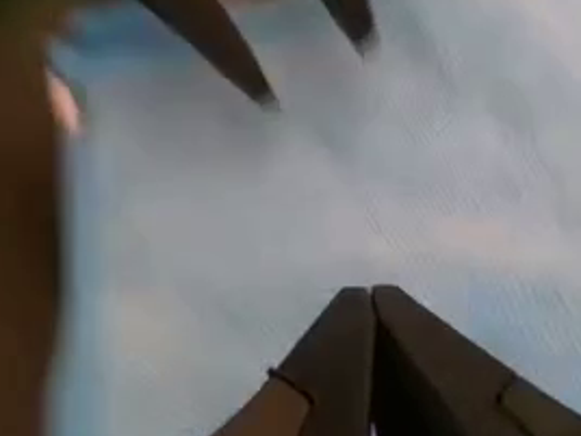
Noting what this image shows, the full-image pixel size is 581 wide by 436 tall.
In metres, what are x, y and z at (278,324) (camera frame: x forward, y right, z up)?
(0.158, -0.003, -0.024)

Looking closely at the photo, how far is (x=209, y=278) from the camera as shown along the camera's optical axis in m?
0.17

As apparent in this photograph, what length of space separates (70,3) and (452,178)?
0.482 ft

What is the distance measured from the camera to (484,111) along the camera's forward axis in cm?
18.1

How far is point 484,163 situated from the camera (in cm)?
17.2

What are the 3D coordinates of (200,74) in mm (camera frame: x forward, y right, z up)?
(207, -26, 42)

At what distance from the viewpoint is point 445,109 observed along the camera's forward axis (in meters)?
0.18

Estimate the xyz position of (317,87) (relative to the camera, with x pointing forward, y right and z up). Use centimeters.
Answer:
(19.5, 0.8, 3.6)

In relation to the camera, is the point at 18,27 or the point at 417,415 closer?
the point at 417,415

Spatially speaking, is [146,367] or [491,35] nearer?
[146,367]

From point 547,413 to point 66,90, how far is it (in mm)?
185

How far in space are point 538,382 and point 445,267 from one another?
32 millimetres

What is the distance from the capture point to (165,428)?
0.15 m

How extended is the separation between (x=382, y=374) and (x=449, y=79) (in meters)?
0.12

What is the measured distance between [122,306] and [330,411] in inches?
4.35

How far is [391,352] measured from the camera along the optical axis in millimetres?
85

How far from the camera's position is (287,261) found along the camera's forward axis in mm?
167

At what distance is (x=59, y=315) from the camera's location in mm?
171

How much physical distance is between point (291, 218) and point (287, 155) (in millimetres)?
20

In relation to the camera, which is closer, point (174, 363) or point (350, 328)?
point (350, 328)

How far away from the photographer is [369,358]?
0.259 feet

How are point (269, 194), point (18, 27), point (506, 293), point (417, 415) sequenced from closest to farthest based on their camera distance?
point (417, 415)
point (506, 293)
point (269, 194)
point (18, 27)

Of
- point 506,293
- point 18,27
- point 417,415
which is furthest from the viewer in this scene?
point 18,27
